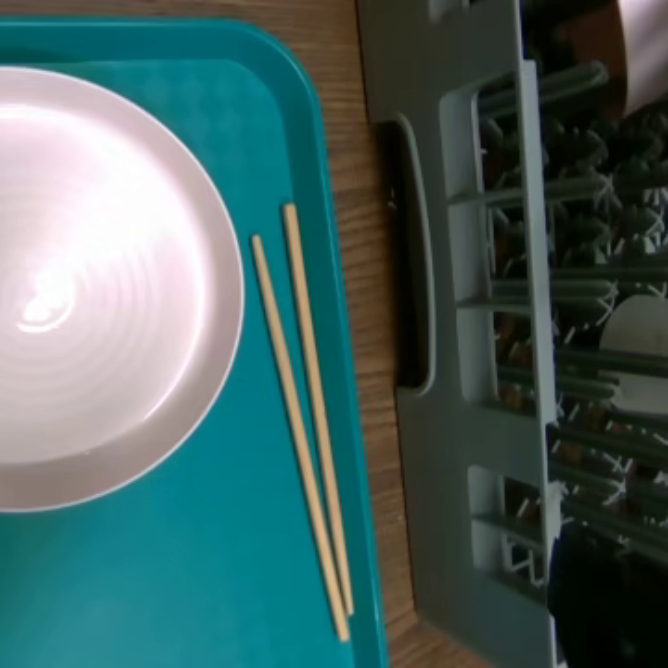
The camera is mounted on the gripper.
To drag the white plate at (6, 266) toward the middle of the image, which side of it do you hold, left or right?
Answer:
right
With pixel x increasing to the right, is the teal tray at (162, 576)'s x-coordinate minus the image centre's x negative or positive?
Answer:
negative
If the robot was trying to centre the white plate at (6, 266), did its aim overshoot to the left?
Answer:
no
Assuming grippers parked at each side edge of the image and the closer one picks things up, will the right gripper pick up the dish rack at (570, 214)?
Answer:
yes
